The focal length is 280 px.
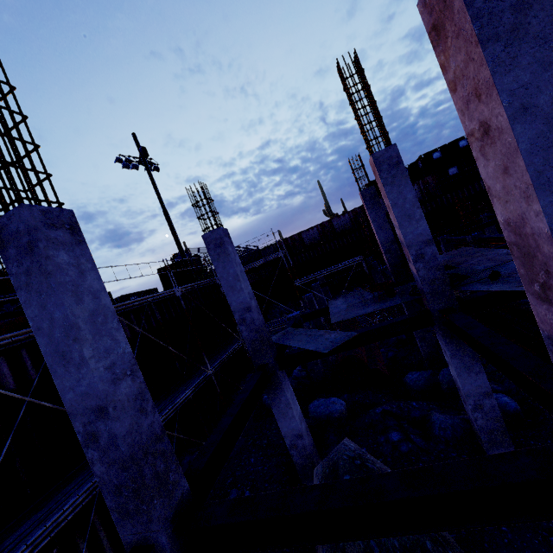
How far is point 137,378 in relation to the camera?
362 cm

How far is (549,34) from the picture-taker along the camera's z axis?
1.84 meters

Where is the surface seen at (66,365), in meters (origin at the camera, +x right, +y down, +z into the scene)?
(-2.42, 1.02, 3.19)

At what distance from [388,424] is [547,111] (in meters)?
9.73

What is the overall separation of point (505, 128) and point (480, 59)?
52 centimetres

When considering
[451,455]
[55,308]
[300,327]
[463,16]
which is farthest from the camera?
[300,327]

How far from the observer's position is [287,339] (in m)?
9.64

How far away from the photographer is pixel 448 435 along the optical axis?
26.8 ft

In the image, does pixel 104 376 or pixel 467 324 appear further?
pixel 467 324

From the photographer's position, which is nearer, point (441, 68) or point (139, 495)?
point (441, 68)

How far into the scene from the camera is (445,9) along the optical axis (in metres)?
2.14

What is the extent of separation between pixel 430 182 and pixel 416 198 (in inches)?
1128

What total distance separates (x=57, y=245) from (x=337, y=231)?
105 feet

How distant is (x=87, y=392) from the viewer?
125 inches

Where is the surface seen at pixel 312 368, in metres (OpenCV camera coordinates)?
(1.68, 4.31, 12.96)

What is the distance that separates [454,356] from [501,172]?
597 cm

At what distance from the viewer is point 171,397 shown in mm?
10641

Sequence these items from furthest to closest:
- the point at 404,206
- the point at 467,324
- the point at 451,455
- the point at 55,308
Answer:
1. the point at 451,455
2. the point at 404,206
3. the point at 467,324
4. the point at 55,308

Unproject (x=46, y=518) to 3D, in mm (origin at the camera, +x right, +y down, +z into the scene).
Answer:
(-4938, 5179, 5930)

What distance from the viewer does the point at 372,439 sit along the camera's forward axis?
351 inches

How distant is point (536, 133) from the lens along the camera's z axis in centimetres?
192

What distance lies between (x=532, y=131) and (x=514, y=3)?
0.86 m

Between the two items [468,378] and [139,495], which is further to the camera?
[468,378]
